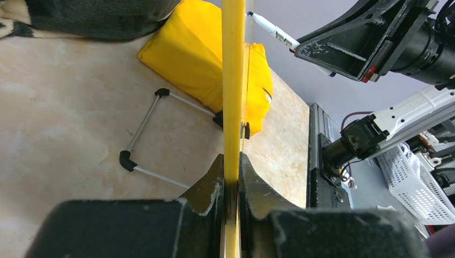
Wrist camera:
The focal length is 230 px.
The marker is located 17.1 cm from the end effector's fingertips.
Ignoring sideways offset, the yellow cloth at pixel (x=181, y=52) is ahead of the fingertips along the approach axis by 24.9 cm.
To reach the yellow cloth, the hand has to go left.
